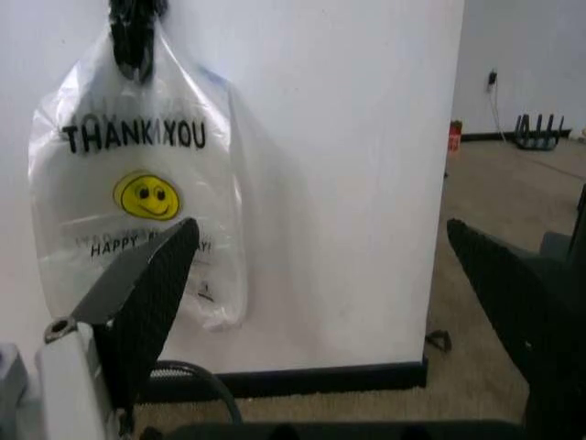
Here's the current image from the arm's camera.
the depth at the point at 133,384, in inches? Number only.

3.0

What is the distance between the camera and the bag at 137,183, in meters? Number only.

0.497

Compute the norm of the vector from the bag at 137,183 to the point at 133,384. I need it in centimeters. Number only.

48.1

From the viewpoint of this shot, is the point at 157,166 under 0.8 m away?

yes

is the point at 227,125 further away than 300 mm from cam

yes

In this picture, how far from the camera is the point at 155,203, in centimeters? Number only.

50.3

